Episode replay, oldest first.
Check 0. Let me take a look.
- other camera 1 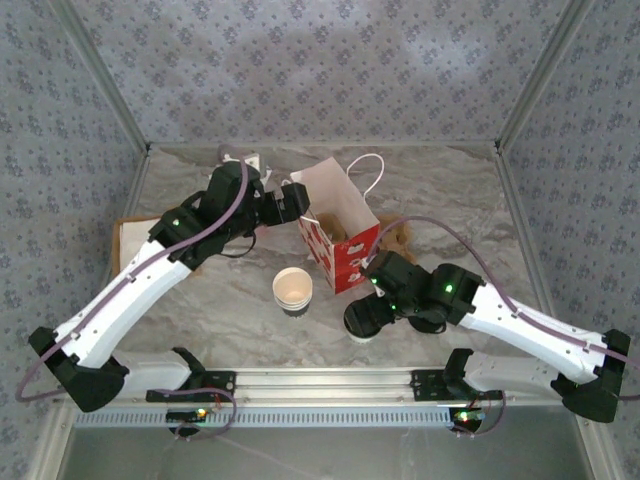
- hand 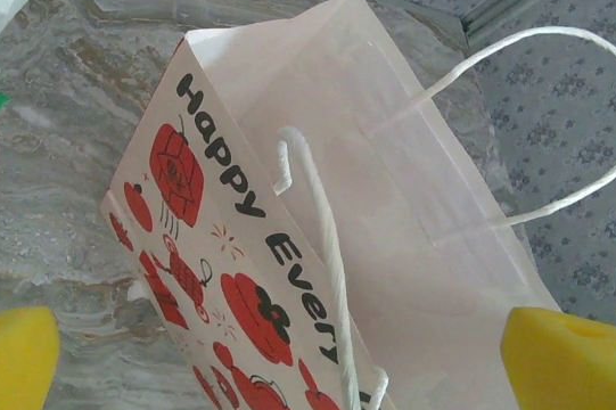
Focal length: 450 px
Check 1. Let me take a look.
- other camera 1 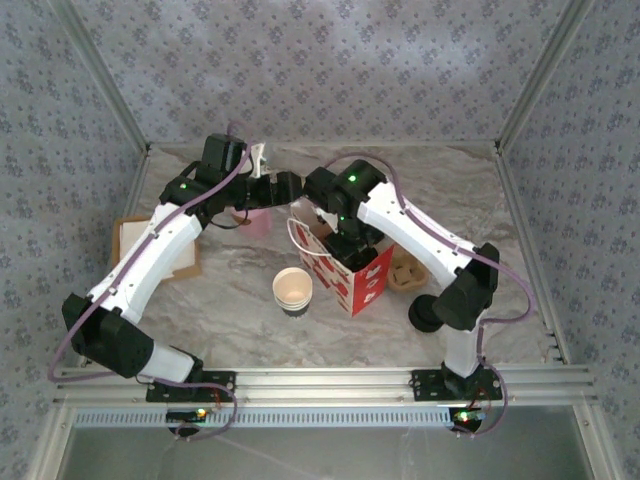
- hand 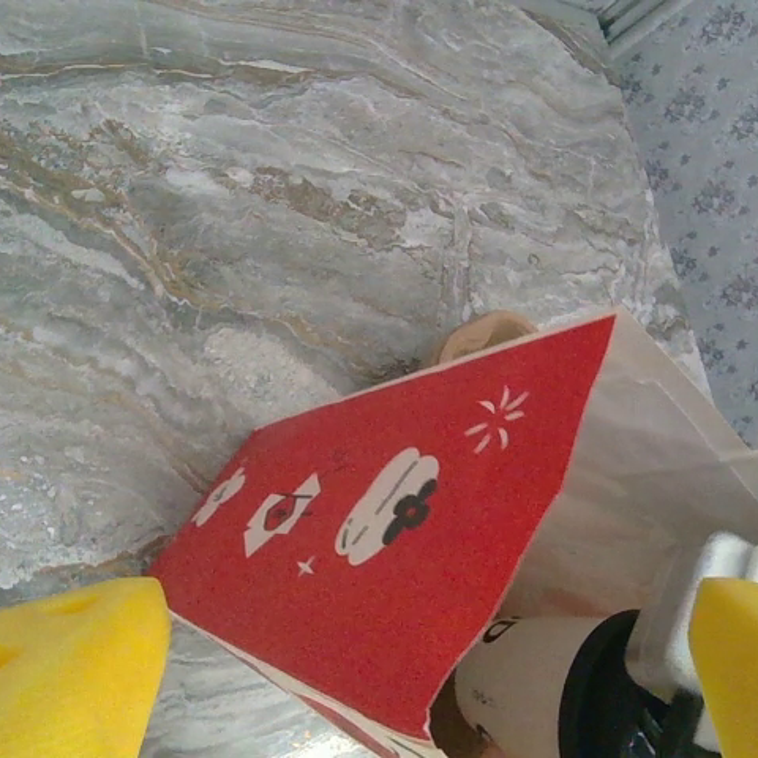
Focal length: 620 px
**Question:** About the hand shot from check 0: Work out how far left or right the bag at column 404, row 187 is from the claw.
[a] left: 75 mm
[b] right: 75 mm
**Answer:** b

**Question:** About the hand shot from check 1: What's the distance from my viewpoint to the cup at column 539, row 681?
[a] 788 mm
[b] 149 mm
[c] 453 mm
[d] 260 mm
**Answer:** d

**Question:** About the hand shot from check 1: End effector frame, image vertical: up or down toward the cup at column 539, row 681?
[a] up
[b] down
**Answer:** b

